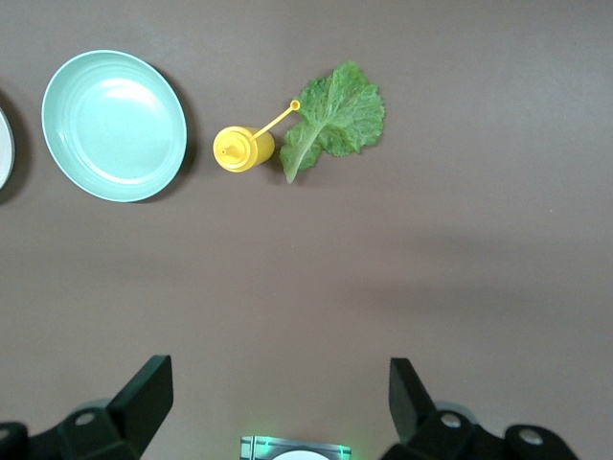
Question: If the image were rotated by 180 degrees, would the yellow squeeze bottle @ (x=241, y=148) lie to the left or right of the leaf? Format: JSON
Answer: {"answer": "right"}

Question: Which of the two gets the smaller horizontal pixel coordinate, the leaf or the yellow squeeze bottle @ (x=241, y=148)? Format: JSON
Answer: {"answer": "the yellow squeeze bottle"}

